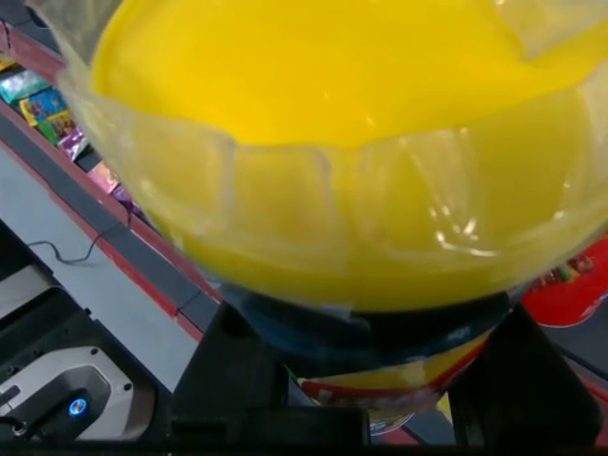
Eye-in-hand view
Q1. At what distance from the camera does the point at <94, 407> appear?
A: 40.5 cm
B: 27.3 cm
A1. A: 40.5 cm

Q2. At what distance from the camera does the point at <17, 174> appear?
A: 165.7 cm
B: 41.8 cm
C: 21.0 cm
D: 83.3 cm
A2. A: 165.7 cm

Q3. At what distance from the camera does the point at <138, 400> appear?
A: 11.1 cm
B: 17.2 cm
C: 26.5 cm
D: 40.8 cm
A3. D: 40.8 cm

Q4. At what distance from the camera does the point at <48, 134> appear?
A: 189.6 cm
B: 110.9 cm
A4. B: 110.9 cm

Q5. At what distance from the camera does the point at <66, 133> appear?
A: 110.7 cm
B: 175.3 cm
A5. A: 110.7 cm

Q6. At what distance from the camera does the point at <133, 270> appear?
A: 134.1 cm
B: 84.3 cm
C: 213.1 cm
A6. A: 134.1 cm

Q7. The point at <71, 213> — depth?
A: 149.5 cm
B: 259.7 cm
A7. A: 149.5 cm

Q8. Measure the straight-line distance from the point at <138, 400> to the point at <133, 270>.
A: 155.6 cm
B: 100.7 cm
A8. B: 100.7 cm

